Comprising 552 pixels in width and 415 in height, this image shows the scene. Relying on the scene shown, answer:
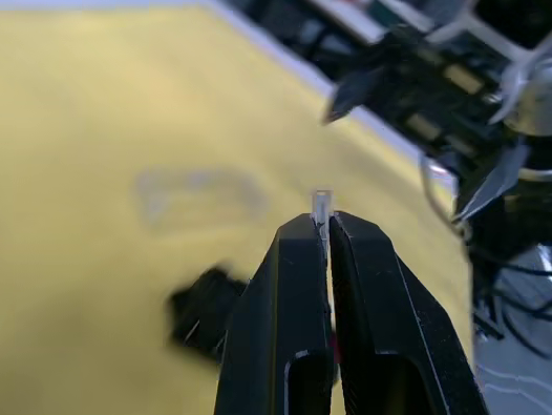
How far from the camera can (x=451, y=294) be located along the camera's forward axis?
0.402 meters

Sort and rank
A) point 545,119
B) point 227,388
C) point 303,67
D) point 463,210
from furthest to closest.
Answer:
point 303,67 > point 545,119 > point 463,210 > point 227,388

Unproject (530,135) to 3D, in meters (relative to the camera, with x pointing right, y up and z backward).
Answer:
(0.213, 0.061, -0.335)

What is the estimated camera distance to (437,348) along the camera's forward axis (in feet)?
0.196

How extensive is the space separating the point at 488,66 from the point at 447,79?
0.065 feet

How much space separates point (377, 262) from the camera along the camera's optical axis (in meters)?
0.070

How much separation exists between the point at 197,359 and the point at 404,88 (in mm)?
181

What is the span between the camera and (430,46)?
8.37 inches

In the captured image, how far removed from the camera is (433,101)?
0.212 m

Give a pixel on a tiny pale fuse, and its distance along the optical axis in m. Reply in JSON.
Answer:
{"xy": [320, 202], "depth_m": 0.100}

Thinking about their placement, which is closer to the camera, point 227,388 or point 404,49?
point 227,388

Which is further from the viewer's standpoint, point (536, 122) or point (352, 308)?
point (536, 122)

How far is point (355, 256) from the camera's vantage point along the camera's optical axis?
0.071 metres

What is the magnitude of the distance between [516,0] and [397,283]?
0.609 feet

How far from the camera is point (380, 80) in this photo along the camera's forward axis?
0.741ft

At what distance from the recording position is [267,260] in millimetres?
76

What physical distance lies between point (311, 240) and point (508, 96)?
17.4 cm

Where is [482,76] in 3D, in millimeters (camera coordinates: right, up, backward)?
(104, 66, -202)
